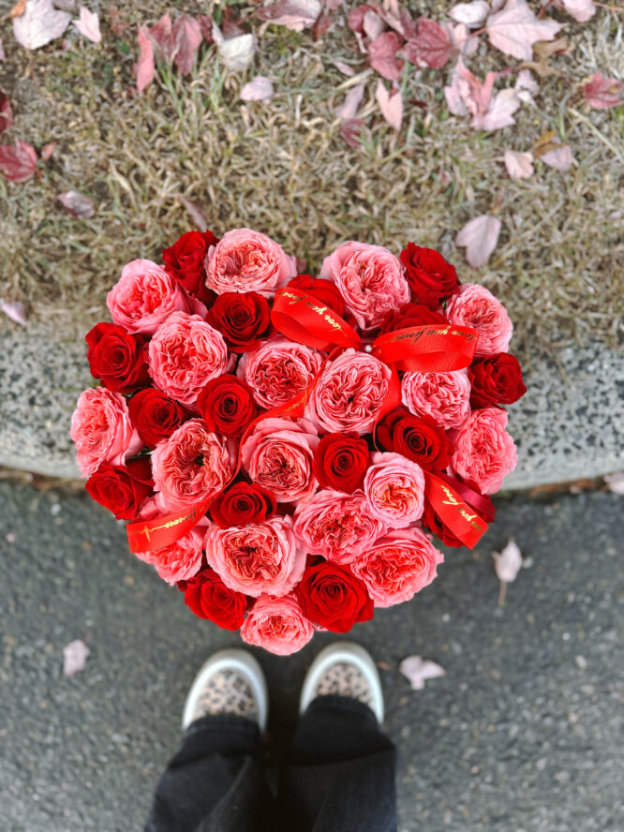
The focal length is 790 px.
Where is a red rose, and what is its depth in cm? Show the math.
Position in the image: (333, 597)
Edges: (303, 576), (369, 620)
Size in pixels = sqrt((369 - 303)**2 + (620 - 576)**2) = 79 px
Actual size ~ 6.0 cm
Depth = focal length * actual size / size in pixels = 790 * 6.0 / 79 = 60.0 cm
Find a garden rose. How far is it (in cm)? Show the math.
Position in the image: (186, 357)
Edges: (180, 402), (192, 315)
Size in pixels = sqrt((192 - 180)**2 + (402 - 315)**2) = 88 px
Actual size ~ 6.7 cm
Depth = focal length * actual size / size in pixels = 790 * 6.7 / 88 = 60.1 cm
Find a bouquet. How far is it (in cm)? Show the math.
Position in the image: (296, 427)
Edges: (71, 435), (506, 420)
Size in pixels = sqrt((506 - 71)**2 + (435 - 420)**2) = 435 px
Actual size ~ 33.3 cm
Depth = focal length * actual size / size in pixels = 790 * 33.3 / 435 = 60.5 cm
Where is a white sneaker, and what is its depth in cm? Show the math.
Position in the image: (229, 689)
Edges: (185, 703), (265, 680)
Size in pixels = sqrt((265 - 185)**2 + (703 - 680)**2) = 83 px
Actual size ~ 11.2 cm
Depth = focal length * actual size / size in pixels = 790 * 11.2 / 83 = 106.6 cm
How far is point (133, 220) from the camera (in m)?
0.91
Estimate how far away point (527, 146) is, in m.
0.91
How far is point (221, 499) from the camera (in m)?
0.59
